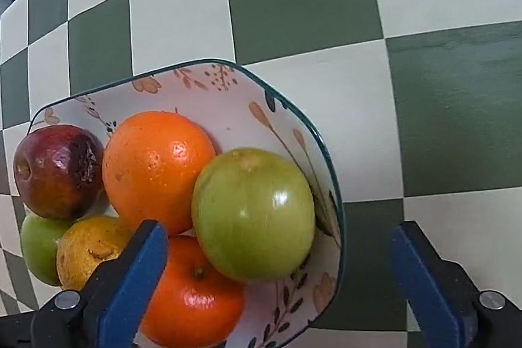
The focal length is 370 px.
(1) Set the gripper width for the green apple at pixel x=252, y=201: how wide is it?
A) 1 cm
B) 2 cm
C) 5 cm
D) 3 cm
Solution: C)
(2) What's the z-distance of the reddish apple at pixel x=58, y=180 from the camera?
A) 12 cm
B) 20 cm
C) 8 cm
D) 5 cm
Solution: B)
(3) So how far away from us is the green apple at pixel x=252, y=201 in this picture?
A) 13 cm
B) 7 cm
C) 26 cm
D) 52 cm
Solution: A)
